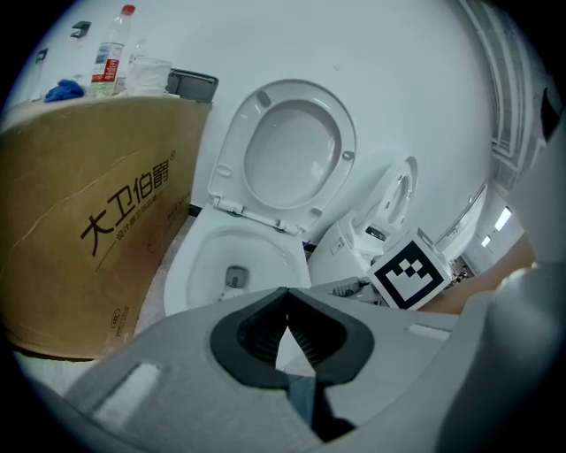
What is the distance between the camera and the point at (344,157)? In mm, please.

336 millimetres

how far behind the point at (294,231), depth-wise, is the point at (193,197)? In mm, please.

233 millimetres

Next, the distance between the point at (193,197) and the point at (378,324). In mm, please.

891 millimetres

Work out how far the point at (378,324) is from the camera's viewpoint. In mm, please.

47 millimetres

